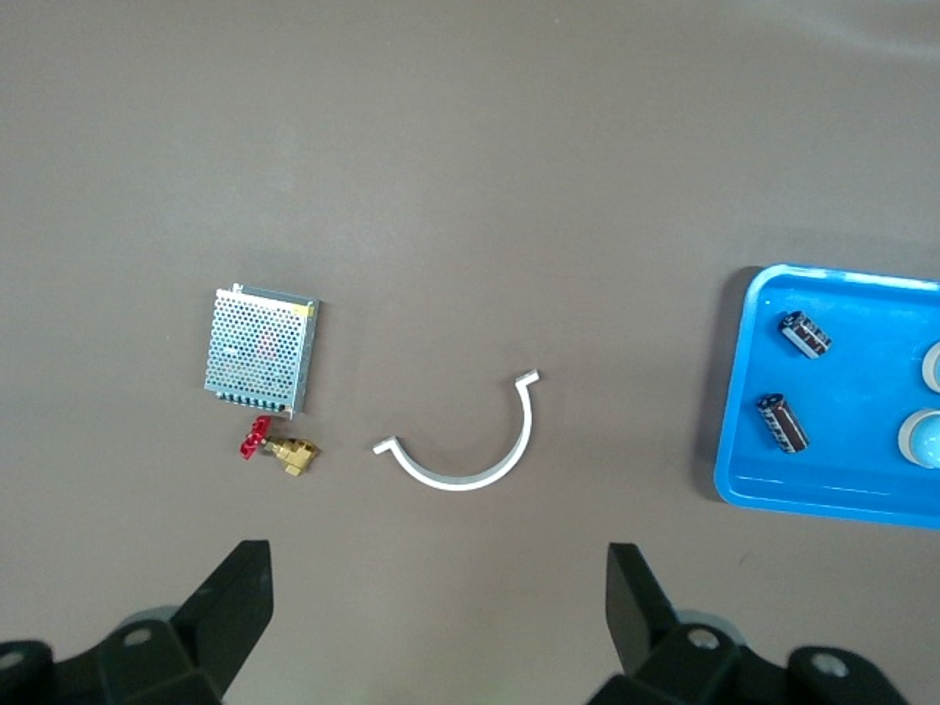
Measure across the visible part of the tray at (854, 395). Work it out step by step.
Physical size ≈ 26.0 cm
Endpoints: (825, 514), (853, 272)
Apparent size = √((853 − 825)² + (514 − 272)²) = 244 px
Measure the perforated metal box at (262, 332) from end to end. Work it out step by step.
Physical size ≈ 12.5 cm
Endpoints: (250, 405), (269, 291)
Apparent size = √((269 − 250)² + (405 − 291)²) = 116 px
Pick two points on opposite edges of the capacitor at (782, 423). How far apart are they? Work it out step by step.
Physical size ≈ 6.8 cm
Endpoints: (766, 395), (798, 451)
Apparent size = √((798 − 766)² + (451 − 395)²) = 64 px
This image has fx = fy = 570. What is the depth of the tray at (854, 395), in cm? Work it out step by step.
Distance = focal length × physical size / apparent size = 570 × 26.0 / 244 = 60.7 cm
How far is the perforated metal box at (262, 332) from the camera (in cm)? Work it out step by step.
Distance = focal length × physical size / apparent size = 570 × 12.5 / 116 = 61.4 cm
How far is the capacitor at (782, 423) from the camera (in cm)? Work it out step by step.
Distance = focal length × physical size / apparent size = 570 × 6.8 / 64 = 60.6 cm
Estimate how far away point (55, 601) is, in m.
0.681
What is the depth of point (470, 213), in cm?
61.1
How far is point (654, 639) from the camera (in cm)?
11.3
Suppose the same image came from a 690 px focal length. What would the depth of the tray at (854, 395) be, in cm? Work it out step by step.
Distance = focal length × physical size / apparent size = 690 × 26.0 / 244 = 73.5 cm
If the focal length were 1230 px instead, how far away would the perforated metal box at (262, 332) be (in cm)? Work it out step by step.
Distance = focal length × physical size / apparent size = 1230 × 12.5 / 116 = 132.5 cm
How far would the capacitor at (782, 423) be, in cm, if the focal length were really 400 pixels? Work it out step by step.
Distance = focal length × physical size / apparent size = 400 × 6.8 / 64 = 42.5 cm
